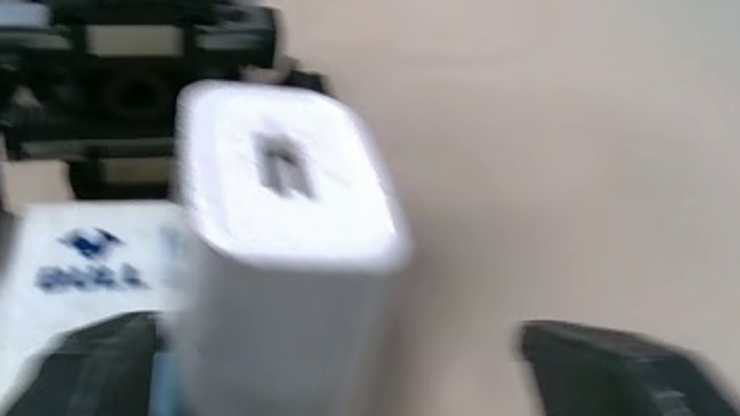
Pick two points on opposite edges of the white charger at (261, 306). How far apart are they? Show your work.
True size ≈ 2.5 cm
Edge pixels: (182, 304), (385, 311)
Size in pixels = √((385 − 182)² + (311 − 304)²) = 203 px
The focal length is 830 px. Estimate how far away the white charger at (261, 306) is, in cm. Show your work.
Depth = focal length × true size / size in pixels = 830 × 2.5 / 203 = 10.2 cm
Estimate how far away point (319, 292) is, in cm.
9.5
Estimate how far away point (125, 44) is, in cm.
17.3
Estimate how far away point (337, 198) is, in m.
0.104
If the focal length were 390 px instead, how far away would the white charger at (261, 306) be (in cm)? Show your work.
Depth = focal length × true size / size in pixels = 390 × 2.5 / 203 = 4.8 cm
